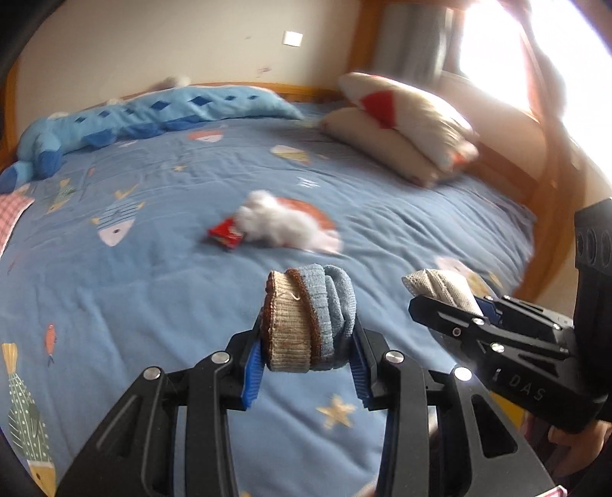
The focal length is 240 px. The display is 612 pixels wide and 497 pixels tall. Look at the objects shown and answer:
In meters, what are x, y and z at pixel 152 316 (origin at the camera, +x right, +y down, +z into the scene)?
(-0.177, 0.069, 0.219)

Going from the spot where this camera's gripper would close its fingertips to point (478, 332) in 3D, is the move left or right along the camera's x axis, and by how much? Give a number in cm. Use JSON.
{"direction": "right", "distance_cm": 8.9}

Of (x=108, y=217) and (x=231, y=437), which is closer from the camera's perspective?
(x=231, y=437)

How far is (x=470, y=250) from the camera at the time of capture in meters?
0.431

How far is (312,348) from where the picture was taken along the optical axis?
0.291 feet

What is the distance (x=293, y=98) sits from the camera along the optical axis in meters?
1.128

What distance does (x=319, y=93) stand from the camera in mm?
1188

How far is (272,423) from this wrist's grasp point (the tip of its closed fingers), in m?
0.129

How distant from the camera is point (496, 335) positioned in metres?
0.084

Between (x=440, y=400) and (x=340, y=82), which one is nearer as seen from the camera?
(x=440, y=400)

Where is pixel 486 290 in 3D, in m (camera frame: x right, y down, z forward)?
(0.348, 0.069, 0.357)

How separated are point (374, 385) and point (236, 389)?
0.045 meters

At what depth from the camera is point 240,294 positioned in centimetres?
26.9

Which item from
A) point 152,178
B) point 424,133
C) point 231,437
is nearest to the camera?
point 231,437

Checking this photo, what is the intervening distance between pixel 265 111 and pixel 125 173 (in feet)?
2.333

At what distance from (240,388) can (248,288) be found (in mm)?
217

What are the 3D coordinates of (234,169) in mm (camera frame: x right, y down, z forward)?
(-179, -211, 534)

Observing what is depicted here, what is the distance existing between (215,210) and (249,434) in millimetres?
352

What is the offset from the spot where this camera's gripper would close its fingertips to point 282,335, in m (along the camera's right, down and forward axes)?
(-0.009, -0.004, -0.042)

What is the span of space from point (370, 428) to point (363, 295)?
167mm

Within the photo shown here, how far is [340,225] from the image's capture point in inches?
16.20

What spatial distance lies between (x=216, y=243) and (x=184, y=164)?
350 millimetres

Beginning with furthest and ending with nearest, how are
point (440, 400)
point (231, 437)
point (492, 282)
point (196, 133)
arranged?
point (196, 133)
point (492, 282)
point (231, 437)
point (440, 400)

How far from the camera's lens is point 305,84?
1139 millimetres

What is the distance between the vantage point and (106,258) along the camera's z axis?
260mm

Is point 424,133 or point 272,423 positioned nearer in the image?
point 272,423

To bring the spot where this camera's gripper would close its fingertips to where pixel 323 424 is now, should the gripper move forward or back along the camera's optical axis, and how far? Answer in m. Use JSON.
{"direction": "forward", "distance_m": 0.050}
